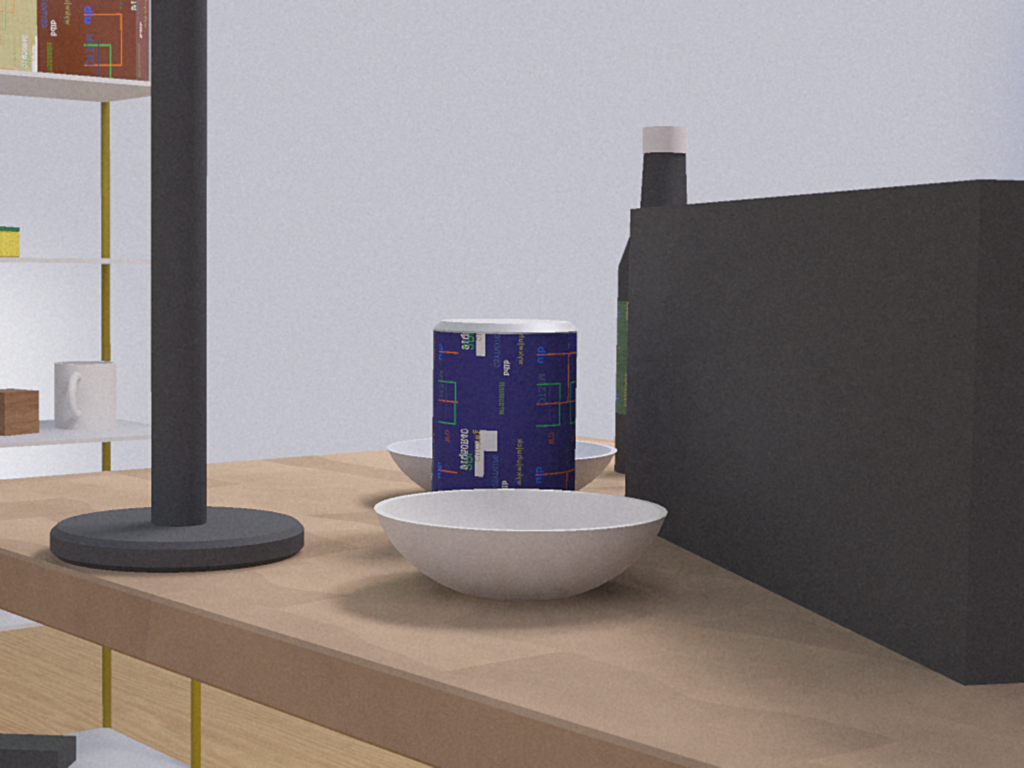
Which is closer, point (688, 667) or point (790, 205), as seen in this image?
point (688, 667)

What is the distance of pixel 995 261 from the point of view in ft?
1.89

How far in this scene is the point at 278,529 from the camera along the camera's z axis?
81.2cm

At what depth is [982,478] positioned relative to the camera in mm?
581

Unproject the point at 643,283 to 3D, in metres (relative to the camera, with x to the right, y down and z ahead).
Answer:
(0.070, -0.053, 0.919)

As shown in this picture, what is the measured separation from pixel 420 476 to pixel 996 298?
467 mm

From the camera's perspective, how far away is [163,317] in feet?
2.66

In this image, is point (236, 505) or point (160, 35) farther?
point (236, 505)

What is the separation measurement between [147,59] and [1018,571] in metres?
1.70

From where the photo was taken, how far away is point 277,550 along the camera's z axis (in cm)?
79.9

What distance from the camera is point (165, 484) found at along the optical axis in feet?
2.67

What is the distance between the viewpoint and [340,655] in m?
0.62

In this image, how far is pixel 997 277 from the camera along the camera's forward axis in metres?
0.58

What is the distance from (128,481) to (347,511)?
0.618 ft

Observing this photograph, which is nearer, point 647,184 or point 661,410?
point 661,410

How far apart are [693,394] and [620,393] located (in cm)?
31.6

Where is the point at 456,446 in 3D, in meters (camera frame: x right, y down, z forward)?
(-0.028, 0.031, 0.866)
